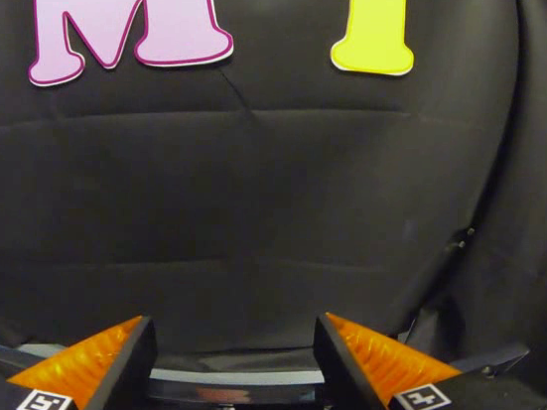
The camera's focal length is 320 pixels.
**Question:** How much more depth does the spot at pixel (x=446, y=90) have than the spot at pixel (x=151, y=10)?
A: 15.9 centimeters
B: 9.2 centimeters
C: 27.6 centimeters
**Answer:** A

